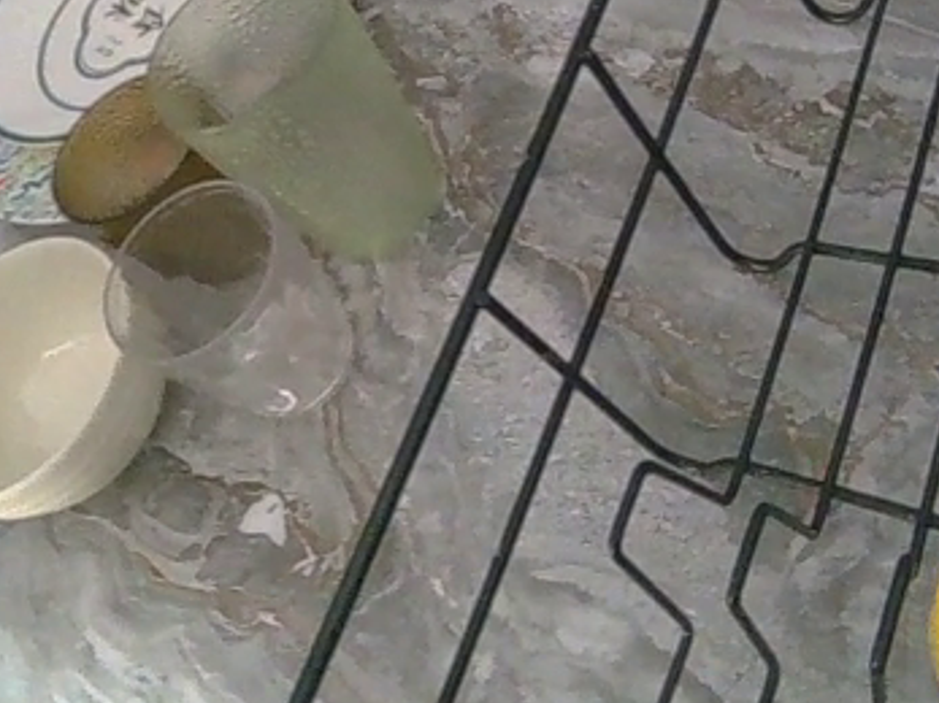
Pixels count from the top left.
**Question:** Which horizontal direction does the frosted tumbler located at <271, 79> take toward the cream bowl located at <25, 409> in this image, right or left?
**Answer:** Left.

**Question:** In the image, to move the cream bowl located at <25, 409> to the frosted tumbler located at <271, 79>, is the direction down or up?
**Answer:** Up.

